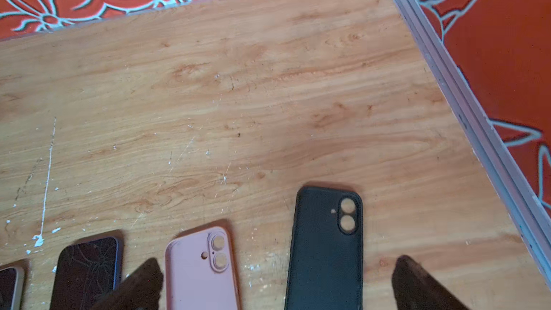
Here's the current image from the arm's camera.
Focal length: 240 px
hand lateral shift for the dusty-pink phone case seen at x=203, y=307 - left by 7.9 cm
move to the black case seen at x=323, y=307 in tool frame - right by 4.3 cm, down by 16.6 cm, forward by 8.1 cm
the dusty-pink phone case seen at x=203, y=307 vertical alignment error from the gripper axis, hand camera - down by 17.5 cm
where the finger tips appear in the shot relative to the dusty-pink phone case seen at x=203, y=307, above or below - above
